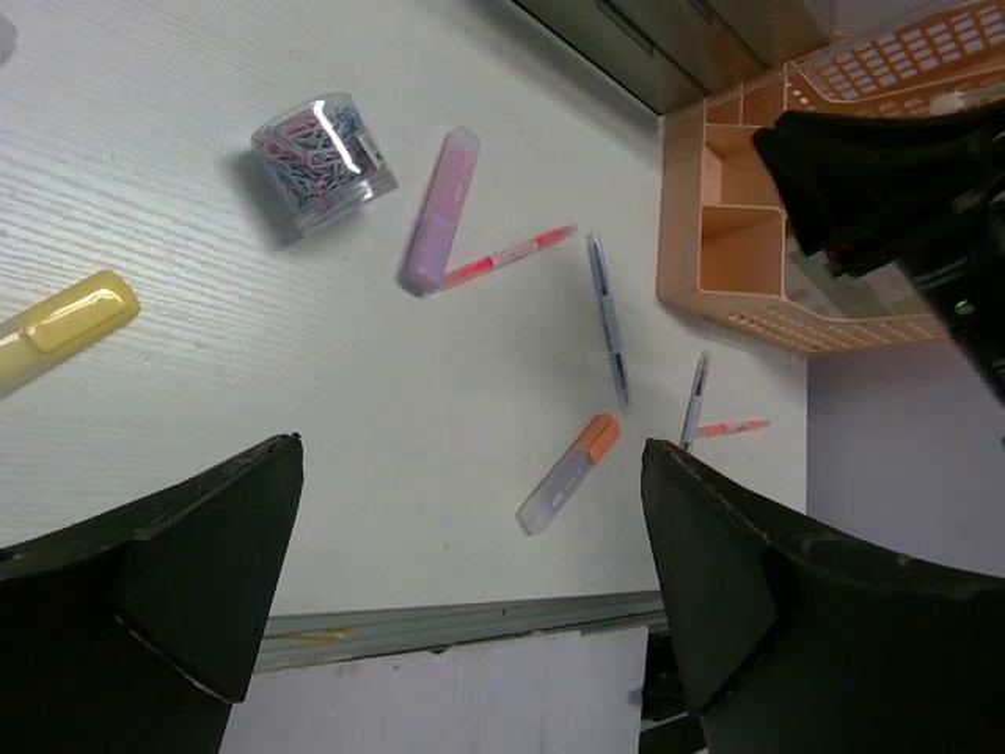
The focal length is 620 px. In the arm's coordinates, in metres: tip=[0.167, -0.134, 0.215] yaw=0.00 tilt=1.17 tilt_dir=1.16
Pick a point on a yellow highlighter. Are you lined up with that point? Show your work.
Yellow highlighter: at (60, 325)
Spot straight below the gripper: (192, 452)
Offset right in the image: about -0.059 m
Offset up in the image: about 0.051 m
Image right, in the arm's axes = (cos(yaw), sin(yaw)) = (cos(0.00), sin(0.00)) = (1.000, 0.000)
Image up, in the arm's axes = (-sin(yaw), cos(yaw)) = (0.000, 1.000)
Move = offset right * image right + offset up * image up = -0.059 * (1.000, 0.000) + 0.051 * (0.000, 1.000) = (-0.059, 0.051) m
Target = tip + move = (0.167, -0.134) + (-0.059, 0.051) = (0.108, -0.083) m
Distance to move = sqrt((-0.059)^2 + 0.051^2) = 0.078 m
Lined up (within 0.02 m)? 0.078 >= 0.02, so no
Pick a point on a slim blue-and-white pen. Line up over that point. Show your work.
Slim blue-and-white pen: at (599, 266)
Spot straight below the gripper: (192, 452)
Offset right in the image: about 0.304 m
Offset up in the image: about 0.155 m
Image right, in the arm's axes = (cos(yaw), sin(yaw)) = (cos(0.00), sin(0.00)) = (1.000, 0.000)
Image up, in the arm's axes = (-sin(yaw), cos(yaw)) = (0.000, 1.000)
Move = offset right * image right + offset up * image up = 0.304 * (1.000, 0.000) + 0.155 * (0.000, 1.000) = (0.304, 0.155) m
Target = tip + move = (0.167, -0.134) + (0.304, 0.155) = (0.471, 0.021) m
Distance to move = sqrt(0.304^2 + 0.155^2) = 0.341 m
Lined up before the move (within 0.02 m)? 0.341 >= 0.02, so no
